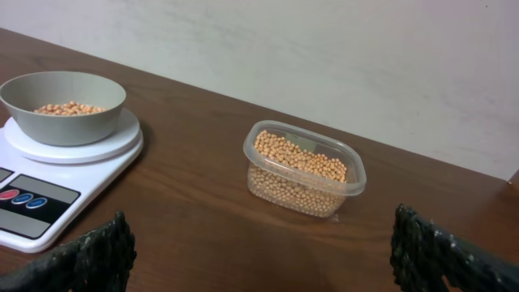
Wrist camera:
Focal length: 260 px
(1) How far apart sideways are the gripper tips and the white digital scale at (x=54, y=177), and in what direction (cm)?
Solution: 21.1 cm left
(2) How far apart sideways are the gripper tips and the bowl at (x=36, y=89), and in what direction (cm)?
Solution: 26.8 cm left
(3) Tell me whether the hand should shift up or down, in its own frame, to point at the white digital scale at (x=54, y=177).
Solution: down
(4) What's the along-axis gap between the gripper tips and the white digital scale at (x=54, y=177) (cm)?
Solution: 15.9 cm
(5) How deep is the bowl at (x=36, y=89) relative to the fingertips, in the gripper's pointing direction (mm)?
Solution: 240 mm
